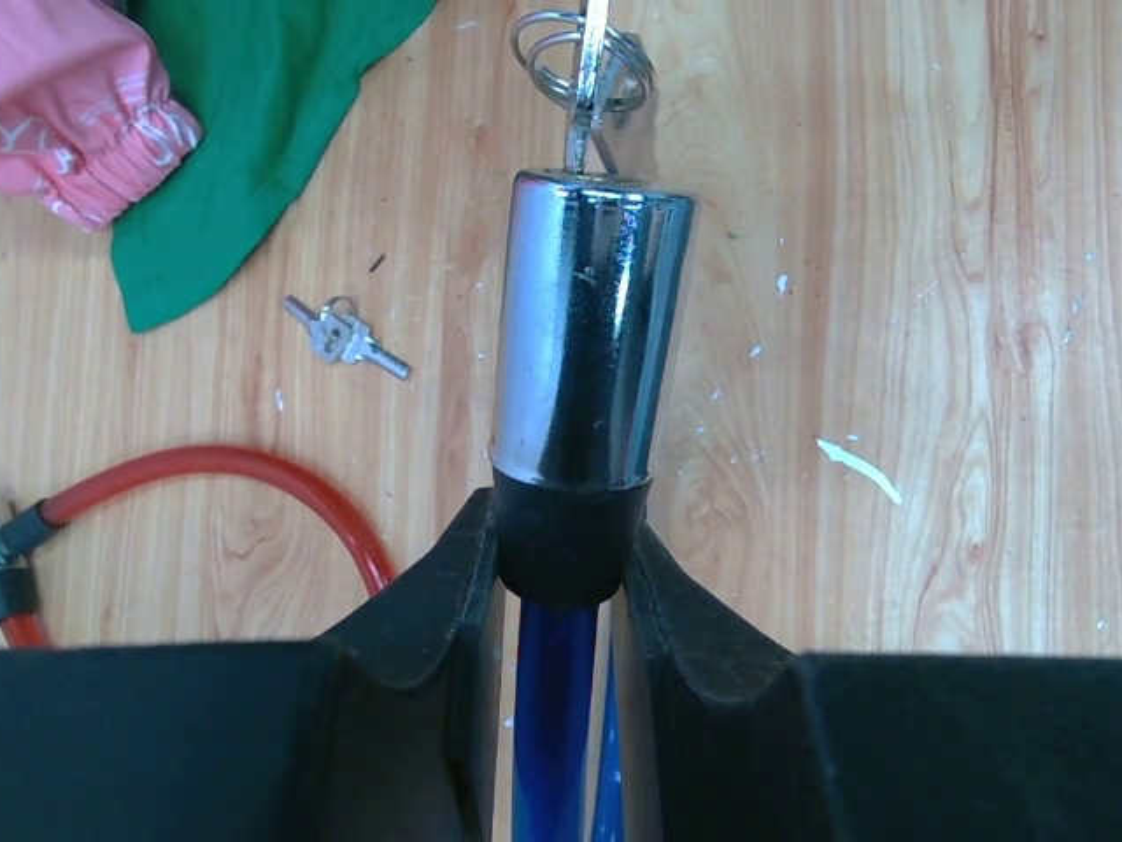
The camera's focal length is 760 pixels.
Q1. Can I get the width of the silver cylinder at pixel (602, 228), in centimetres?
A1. Roughly 2.2 centimetres.

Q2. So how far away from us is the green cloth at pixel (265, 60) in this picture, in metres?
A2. It's 0.335 metres away.

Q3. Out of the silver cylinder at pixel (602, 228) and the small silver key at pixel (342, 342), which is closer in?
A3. The silver cylinder is closest.

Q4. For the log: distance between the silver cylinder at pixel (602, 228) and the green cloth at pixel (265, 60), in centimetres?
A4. It's about 31.8 centimetres.

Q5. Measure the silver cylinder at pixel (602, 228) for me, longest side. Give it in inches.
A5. Estimated 1.6 inches.

